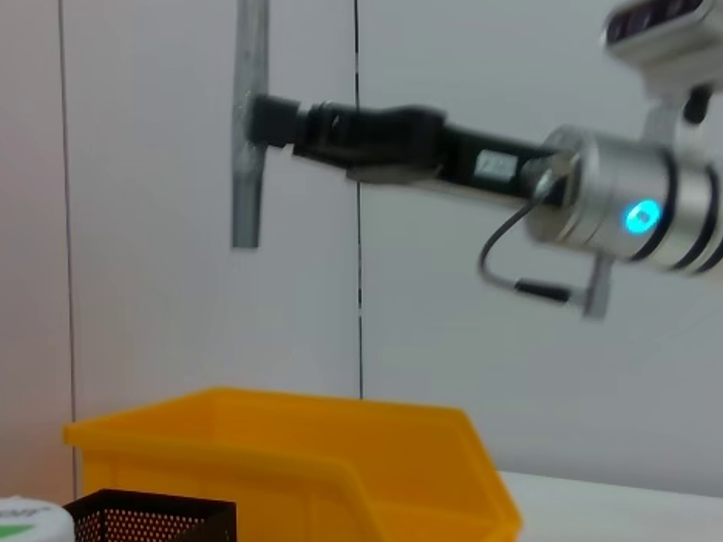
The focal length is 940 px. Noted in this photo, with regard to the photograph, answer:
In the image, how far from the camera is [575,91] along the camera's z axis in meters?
0.83

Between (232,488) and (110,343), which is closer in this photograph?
(232,488)

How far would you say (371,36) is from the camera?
0.89 meters

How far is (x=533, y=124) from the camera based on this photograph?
2.788 ft

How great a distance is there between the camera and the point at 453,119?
0.87 m

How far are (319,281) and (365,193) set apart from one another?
0.11 meters

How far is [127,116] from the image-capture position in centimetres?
61.6

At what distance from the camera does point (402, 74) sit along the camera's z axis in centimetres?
88.5

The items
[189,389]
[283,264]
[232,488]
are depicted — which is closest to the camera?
[232,488]

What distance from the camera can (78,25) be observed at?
0.57 meters

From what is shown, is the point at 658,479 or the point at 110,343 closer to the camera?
the point at 110,343

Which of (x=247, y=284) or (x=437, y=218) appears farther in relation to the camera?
(x=437, y=218)

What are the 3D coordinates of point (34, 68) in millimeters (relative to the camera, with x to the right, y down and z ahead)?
(-190, -118, 543)

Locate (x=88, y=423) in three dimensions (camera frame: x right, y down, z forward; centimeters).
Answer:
(-15.0, 8.4, 51.4)

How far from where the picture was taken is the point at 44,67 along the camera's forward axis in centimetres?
55.1

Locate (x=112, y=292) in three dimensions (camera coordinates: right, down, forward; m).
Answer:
(-0.162, 0.014, 0.605)

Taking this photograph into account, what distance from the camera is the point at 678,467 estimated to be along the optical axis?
822 millimetres

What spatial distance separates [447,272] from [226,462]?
1.523 ft

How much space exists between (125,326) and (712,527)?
1.463ft

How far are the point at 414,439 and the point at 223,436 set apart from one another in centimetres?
13.3

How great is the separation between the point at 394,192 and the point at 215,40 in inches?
10.28

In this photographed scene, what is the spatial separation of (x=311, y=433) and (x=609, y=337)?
36.4cm

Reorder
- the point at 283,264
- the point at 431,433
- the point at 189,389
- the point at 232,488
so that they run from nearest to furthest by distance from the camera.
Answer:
the point at 232,488 < the point at 431,433 < the point at 189,389 < the point at 283,264
